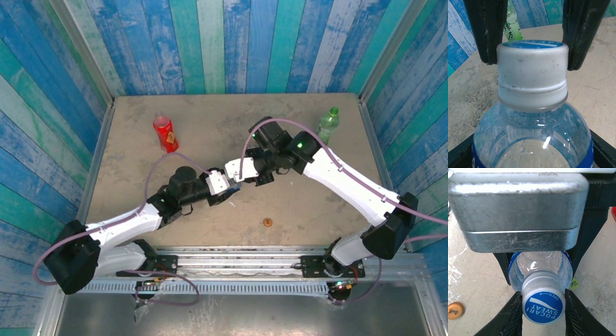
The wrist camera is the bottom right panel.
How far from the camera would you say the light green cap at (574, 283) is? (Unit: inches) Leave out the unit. 13.5
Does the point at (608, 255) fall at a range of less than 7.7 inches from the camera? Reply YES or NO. NO.
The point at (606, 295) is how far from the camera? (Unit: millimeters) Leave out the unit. 381
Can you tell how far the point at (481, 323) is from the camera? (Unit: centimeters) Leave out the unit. 29.1
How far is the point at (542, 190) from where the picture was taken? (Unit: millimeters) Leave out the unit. 36
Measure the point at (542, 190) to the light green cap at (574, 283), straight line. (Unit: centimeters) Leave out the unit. 33.8
